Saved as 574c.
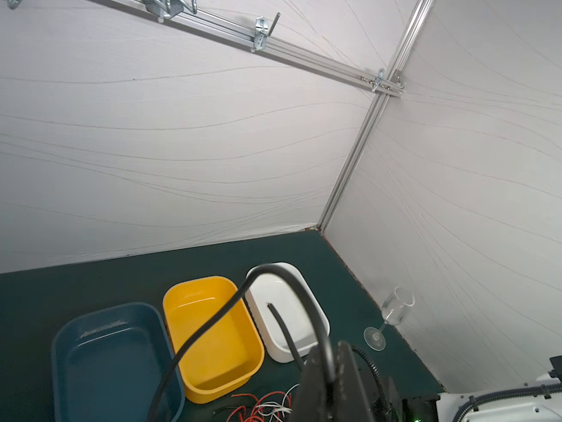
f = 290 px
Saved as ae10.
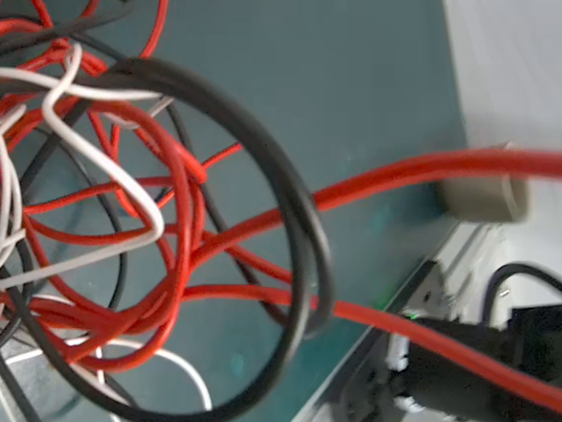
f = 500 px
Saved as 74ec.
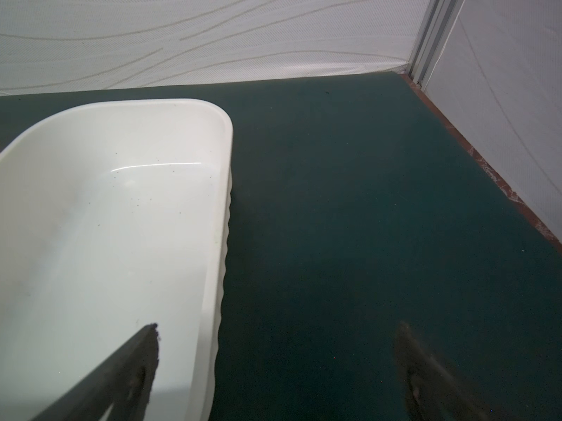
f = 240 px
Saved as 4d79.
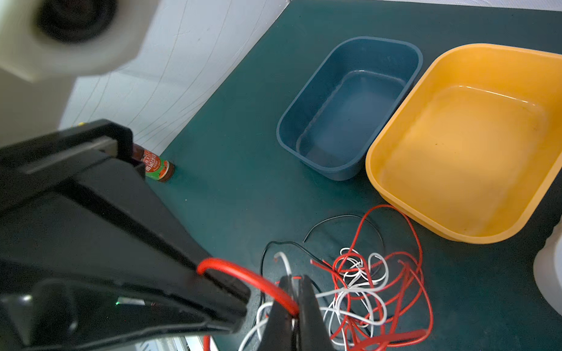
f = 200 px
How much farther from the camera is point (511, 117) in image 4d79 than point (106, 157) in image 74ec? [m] 0.036m.
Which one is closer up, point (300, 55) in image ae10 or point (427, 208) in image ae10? Point (300, 55) in image ae10.
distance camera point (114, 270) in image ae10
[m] 0.209m.
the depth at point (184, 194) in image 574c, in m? 0.800m.
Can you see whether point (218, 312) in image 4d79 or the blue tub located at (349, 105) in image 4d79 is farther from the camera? The blue tub located at (349, 105) in image 4d79.
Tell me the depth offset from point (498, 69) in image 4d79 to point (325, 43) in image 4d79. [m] 0.239m.
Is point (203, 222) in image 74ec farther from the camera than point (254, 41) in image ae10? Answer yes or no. No.
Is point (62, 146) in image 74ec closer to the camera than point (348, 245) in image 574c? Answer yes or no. Yes.
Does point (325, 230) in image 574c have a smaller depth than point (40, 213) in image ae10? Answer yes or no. No.
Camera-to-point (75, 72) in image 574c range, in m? 0.539m.
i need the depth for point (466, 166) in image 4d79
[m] 0.264m.
